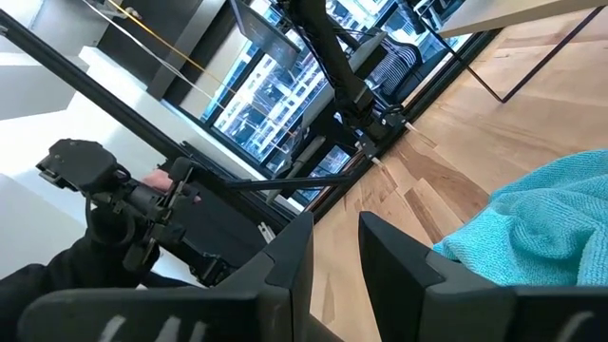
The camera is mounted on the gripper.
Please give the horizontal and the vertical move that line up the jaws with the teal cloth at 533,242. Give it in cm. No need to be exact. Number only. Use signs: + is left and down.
-15, 7
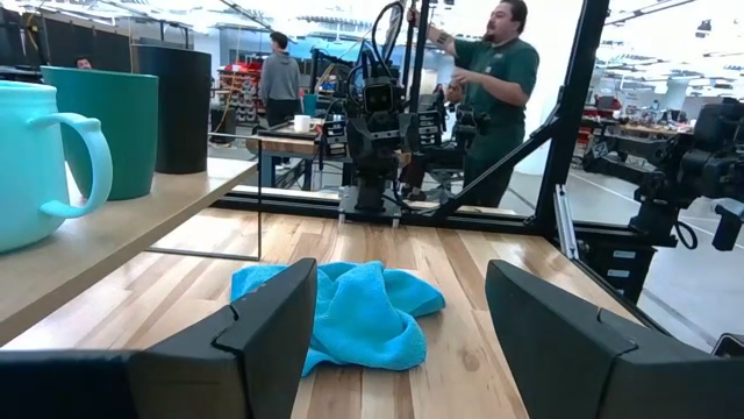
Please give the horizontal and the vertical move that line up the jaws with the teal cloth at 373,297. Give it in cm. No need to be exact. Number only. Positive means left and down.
1, 16
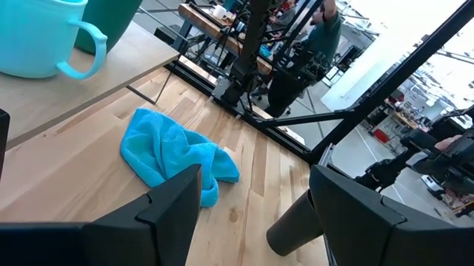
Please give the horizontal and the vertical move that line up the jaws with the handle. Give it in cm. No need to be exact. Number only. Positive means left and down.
14, -6
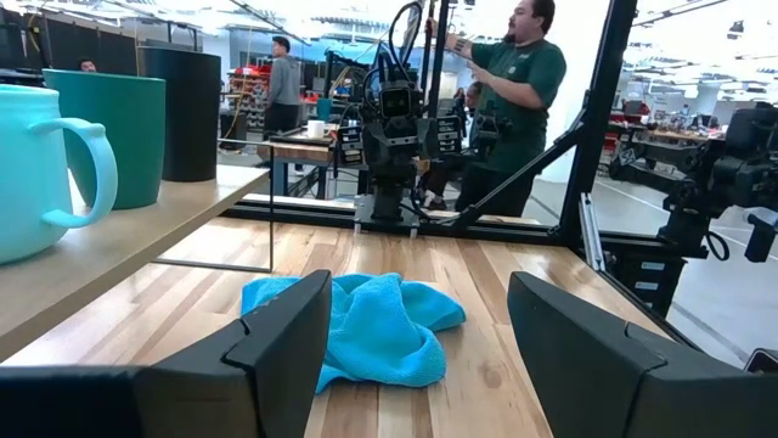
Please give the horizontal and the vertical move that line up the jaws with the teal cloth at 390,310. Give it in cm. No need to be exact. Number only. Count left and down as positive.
1, 16
